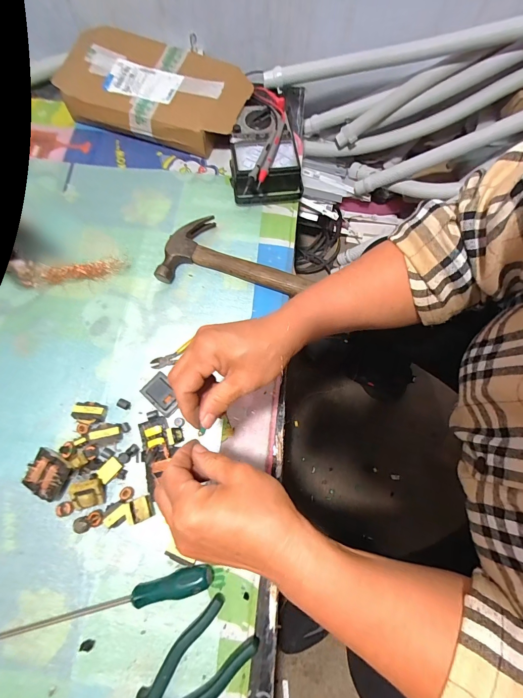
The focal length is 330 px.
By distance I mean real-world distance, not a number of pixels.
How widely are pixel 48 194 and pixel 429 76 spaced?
75.2 centimetres

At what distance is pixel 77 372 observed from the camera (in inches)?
19.21

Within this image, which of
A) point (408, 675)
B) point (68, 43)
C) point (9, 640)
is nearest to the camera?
point (408, 675)

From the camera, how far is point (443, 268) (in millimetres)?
284

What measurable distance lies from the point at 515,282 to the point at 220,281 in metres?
0.38

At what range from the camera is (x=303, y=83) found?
2.149 feet

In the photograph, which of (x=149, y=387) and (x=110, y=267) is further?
(x=110, y=267)

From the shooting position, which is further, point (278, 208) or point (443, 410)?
point (443, 410)

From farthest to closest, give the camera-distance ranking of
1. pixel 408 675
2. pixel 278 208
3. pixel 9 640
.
pixel 278 208
pixel 9 640
pixel 408 675

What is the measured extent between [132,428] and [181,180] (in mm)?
430

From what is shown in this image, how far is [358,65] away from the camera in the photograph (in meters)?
0.64

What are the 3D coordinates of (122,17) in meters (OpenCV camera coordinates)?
(-0.265, -0.630, 0.628)

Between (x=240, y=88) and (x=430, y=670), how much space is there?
779mm

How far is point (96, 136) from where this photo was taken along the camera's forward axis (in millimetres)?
615

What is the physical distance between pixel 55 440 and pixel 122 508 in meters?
0.14

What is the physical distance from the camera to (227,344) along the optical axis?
0.900ft

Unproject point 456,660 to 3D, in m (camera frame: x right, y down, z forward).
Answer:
(0.120, 0.192, 0.203)

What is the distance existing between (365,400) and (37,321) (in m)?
0.67

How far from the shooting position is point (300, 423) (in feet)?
2.49

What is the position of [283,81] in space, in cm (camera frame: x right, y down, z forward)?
(4.4, -52.7, 64.9)

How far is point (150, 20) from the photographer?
63.8 centimetres

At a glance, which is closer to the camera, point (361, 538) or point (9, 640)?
point (9, 640)

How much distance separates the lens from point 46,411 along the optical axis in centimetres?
47.3
